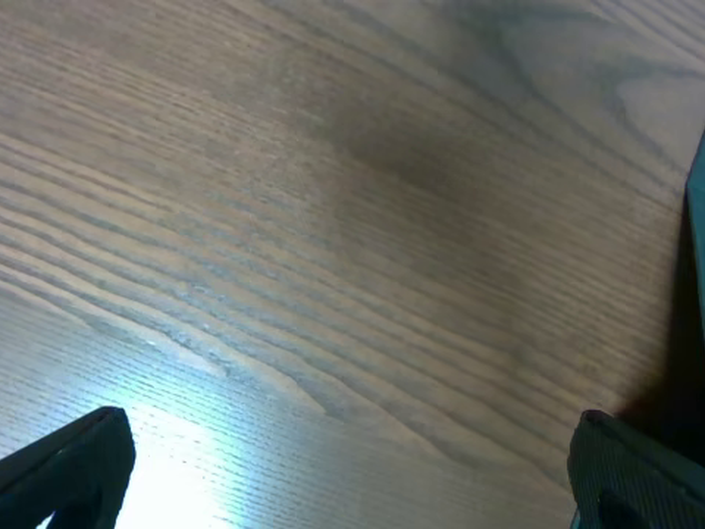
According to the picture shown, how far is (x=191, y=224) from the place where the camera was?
0.860ft

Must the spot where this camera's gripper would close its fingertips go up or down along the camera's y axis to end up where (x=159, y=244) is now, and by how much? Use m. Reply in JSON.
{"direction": "up", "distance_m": 0.045}

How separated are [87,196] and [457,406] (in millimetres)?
238

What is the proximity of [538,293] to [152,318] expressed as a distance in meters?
0.223

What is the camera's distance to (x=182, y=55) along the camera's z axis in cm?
26.5

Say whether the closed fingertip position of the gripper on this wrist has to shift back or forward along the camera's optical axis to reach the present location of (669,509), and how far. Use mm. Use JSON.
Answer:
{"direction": "back", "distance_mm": 28}

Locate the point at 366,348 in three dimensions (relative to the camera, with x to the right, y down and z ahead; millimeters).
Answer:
(8, 48, 272)

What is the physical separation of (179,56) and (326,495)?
26.0 centimetres

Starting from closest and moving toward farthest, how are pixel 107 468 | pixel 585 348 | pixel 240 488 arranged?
pixel 107 468 < pixel 240 488 < pixel 585 348

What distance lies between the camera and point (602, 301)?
0.957 feet

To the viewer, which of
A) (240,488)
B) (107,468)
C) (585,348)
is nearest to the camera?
(107,468)

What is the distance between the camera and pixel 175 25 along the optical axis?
0.265m

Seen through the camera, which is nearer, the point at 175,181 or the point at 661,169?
the point at 175,181

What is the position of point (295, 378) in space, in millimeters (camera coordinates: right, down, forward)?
(-32, 64, 266)

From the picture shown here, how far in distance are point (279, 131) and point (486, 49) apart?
0.135 m

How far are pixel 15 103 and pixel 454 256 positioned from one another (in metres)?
0.256

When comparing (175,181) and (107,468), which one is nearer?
(107,468)

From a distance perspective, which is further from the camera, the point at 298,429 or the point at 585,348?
the point at 585,348

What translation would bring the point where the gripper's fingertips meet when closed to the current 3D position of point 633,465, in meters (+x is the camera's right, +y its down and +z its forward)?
(0.046, -0.003, -0.021)

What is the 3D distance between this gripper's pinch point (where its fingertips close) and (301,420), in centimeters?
18.1

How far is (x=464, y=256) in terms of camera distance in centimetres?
28.1

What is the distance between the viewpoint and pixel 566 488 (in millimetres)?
284

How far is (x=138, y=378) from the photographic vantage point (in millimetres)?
255

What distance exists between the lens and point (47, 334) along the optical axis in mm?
250

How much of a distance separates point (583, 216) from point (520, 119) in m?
0.071

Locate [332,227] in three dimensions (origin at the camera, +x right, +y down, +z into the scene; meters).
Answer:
(-0.011, -0.021, 0.272)

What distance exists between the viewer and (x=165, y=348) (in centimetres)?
25.8
